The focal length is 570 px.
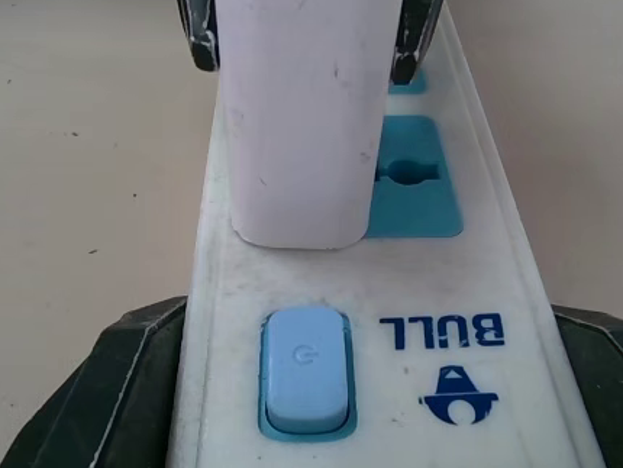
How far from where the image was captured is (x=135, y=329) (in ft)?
0.259

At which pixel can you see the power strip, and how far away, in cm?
(470, 368), 8.0 cm

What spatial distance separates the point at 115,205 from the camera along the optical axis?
138 millimetres

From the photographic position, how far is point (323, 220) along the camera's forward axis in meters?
0.091

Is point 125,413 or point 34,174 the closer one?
point 125,413

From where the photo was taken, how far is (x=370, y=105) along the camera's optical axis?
0.257ft

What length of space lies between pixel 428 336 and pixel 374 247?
1.9 centimetres

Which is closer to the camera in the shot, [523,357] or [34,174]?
[523,357]

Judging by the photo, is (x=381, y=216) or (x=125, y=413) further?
(x=381, y=216)

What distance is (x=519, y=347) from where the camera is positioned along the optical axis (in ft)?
0.269

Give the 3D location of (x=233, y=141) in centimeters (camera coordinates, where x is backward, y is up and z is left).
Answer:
(-8.5, 1.3, 1.1)

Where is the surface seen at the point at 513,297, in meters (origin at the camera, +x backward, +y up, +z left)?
(-0.089, -0.010, -0.032)

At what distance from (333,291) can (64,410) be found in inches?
1.64

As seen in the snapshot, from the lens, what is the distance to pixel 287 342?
7.9 centimetres

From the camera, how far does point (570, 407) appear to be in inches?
2.96

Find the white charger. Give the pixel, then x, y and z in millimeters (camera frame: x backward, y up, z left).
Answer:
(297, 92), at (-76, 18, 2)

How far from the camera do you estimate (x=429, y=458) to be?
0.233ft
